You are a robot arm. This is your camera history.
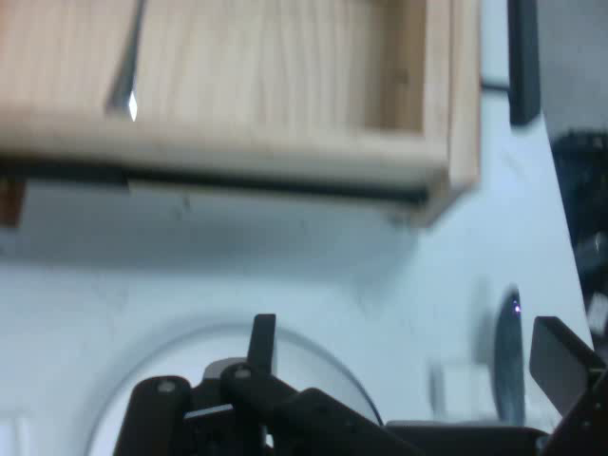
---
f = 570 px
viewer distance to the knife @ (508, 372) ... 35.9 centimeters
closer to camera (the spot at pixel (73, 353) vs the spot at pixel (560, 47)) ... the spot at pixel (73, 353)
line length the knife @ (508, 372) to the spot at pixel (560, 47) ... 104.5 centimeters
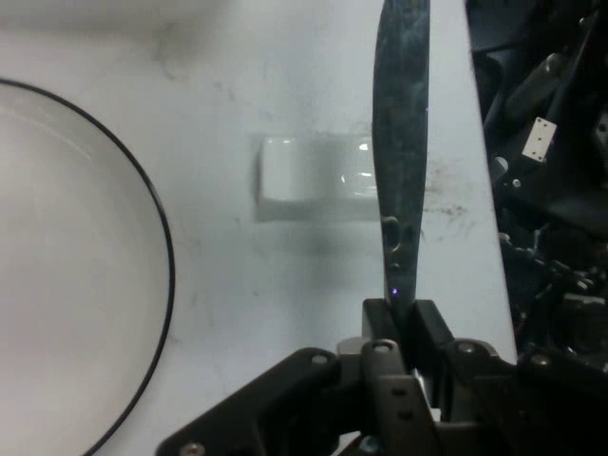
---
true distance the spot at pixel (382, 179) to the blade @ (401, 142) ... 1.3 centimeters
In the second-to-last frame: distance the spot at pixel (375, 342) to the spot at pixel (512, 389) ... 8.7 centimeters
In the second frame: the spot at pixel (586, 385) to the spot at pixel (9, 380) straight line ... 22.6 centimeters
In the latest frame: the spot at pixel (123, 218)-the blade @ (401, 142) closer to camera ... the blade @ (401, 142)
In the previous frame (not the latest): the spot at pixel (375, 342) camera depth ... 37.7 centimeters
